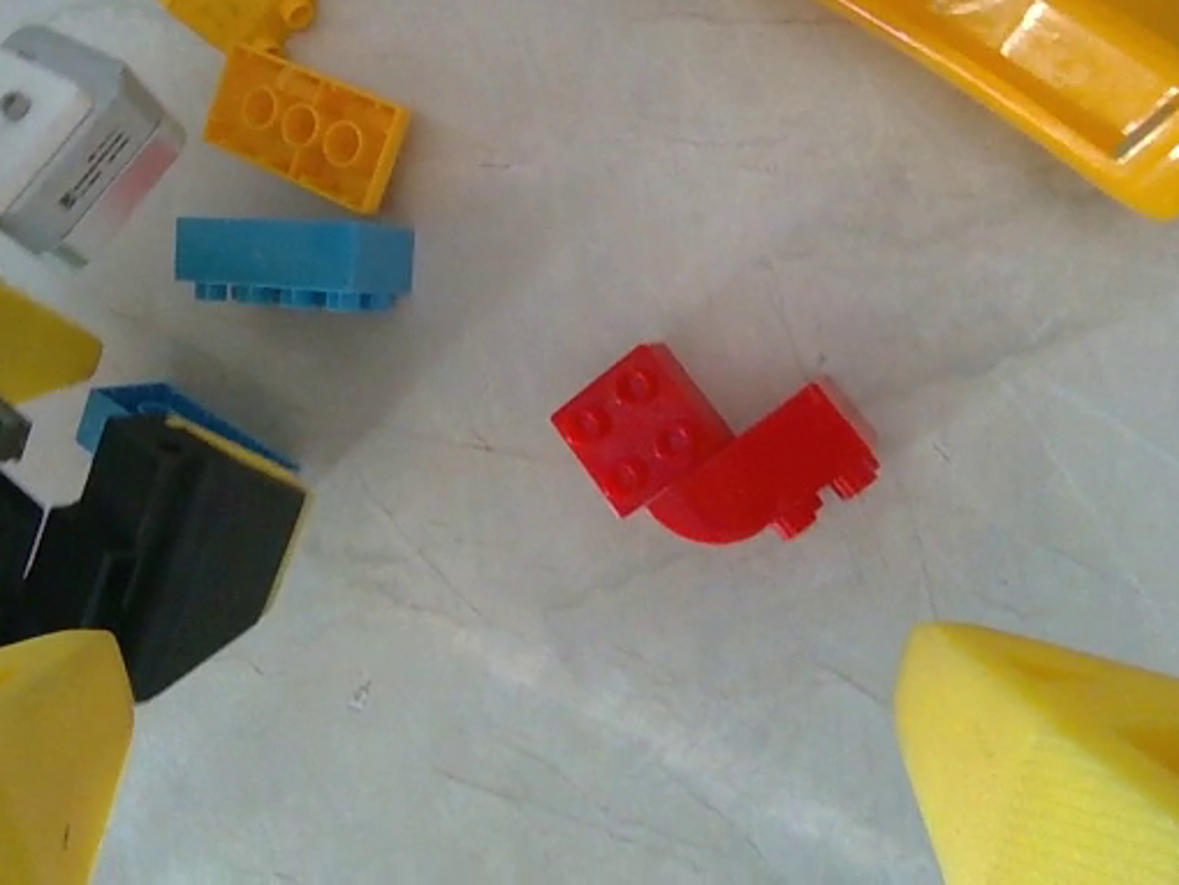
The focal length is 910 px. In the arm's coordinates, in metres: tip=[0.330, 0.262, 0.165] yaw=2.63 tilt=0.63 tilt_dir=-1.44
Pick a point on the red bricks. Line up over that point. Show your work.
Red bricks: pixel (707, 443)
Going straight down, the gripper lands at: (721, 503)
Offset right in the picture ≈ -0.005 m
Offset up in the picture ≈ 0.013 m
Picture right, in the arm's axes = (cos(yaw), sin(yaw)) = (cos(2.63), sin(2.63)) = (-0.872, 0.490)
Picture up, in the arm's axes = (-sin(yaw), cos(yaw)) = (-0.490, -0.872)
Move = offset right × picture right + offset up × picture up = -0.005 × (-0.872, 0.490) + 0.013 × (-0.490, -0.872) = (-0.002, -0.014) m
Target = tip + move = (0.330, 0.262) + (-0.002, -0.014) = (0.328, 0.248) m
Distance to move = √((-0.002)² + (-0.014)²) = 0.014 m
Lined up before the move (within 0.02 m)? 0.014 < 0.02, so yes
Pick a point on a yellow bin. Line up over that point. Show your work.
Yellow bin: pixel (946, 5)
Going straight down, the gripper lands at: (721, 503)
Offset right in the picture ≈ 0.047 m
Offset up in the picture ≈ 0.100 m
Picture right, in the arm's axes = (cos(yaw), sin(yaw)) = (cos(2.63), sin(2.63)) = (-0.872, 0.490)
Picture up, in the arm's axes = (-sin(yaw), cos(yaw)) = (-0.490, -0.872)
Move = offset right × picture right + offset up × picture up = 0.047 × (-0.872, 0.490) + 0.100 × (-0.490, -0.872) = (-0.090, -0.064) m
Target = tip + move = (0.330, 0.262) + (-0.090, -0.064) = (0.240, 0.198) m
Distance to move = √((-0.090)² + (-0.064)²) = 0.110 m
Lined up before the move (within 0.02 m)? 0.110 ≥ 0.02, so no
